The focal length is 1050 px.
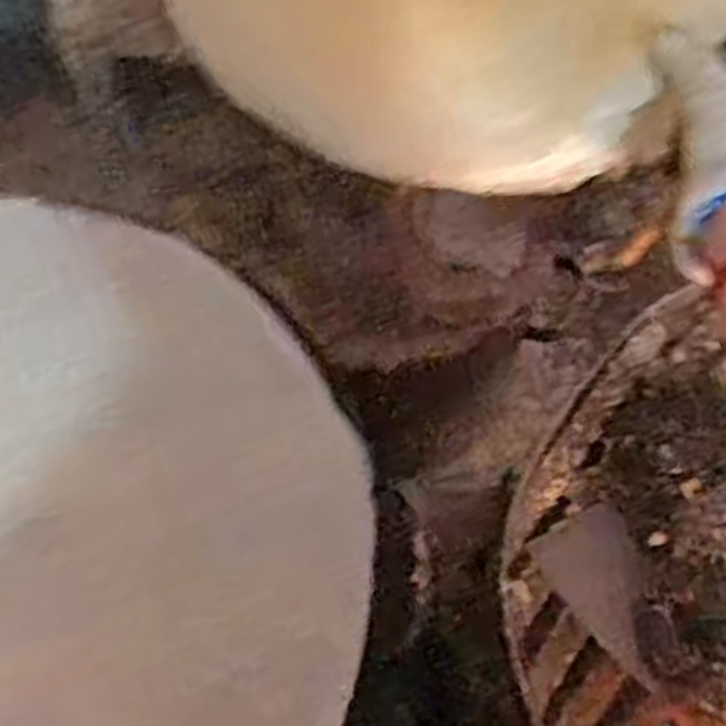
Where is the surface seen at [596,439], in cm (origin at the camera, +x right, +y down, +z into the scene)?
(14.0, 4.6, 62.1)

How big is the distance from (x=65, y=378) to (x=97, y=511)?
0.218 feet

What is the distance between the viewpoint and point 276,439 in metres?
0.512

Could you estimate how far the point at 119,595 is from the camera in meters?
0.493

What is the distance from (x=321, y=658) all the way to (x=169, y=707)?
0.069 m

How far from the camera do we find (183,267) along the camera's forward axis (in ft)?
1.761

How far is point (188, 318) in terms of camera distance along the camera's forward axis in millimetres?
526

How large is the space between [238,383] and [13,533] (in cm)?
12.2

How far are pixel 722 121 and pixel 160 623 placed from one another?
36.3 centimetres

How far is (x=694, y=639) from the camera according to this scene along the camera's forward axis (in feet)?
1.844

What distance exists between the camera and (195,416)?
0.512 metres

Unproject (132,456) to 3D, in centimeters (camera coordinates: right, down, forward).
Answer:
(-10.8, 4.4, 50.9)

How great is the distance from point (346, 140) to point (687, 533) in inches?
11.54

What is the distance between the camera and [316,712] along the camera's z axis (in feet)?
1.574

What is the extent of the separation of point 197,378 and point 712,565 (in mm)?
296

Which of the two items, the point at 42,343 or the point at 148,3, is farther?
the point at 148,3

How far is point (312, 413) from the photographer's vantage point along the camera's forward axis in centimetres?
52.0

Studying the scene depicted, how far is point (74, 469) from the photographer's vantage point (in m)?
0.507

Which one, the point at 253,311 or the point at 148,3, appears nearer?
the point at 253,311

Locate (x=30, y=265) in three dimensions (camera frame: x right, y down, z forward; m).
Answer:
(-0.166, -0.050, 0.536)
